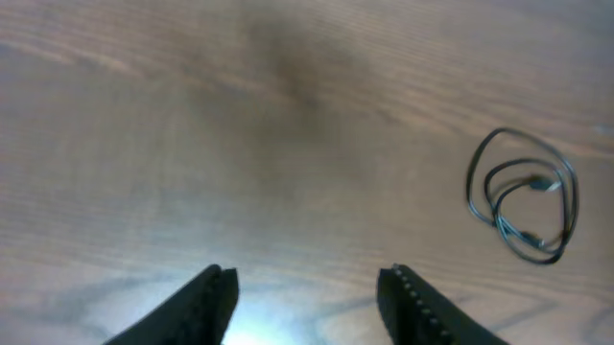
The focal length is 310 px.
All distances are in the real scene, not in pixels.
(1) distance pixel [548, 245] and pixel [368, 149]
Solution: about 9.7 inches
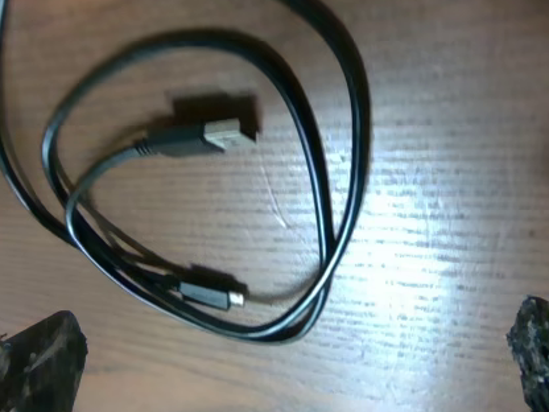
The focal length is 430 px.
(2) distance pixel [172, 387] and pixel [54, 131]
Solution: about 5.8 inches
